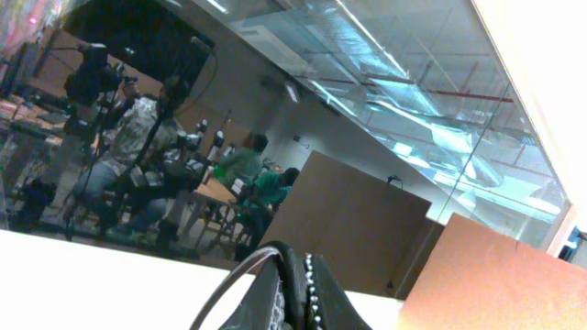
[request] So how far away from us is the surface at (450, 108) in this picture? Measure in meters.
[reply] approx. 1.131 meters
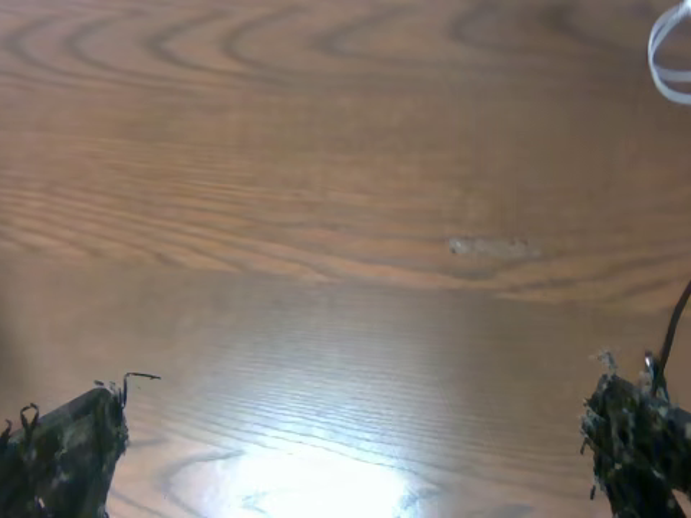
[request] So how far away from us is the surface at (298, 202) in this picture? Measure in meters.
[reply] approx. 0.478 meters
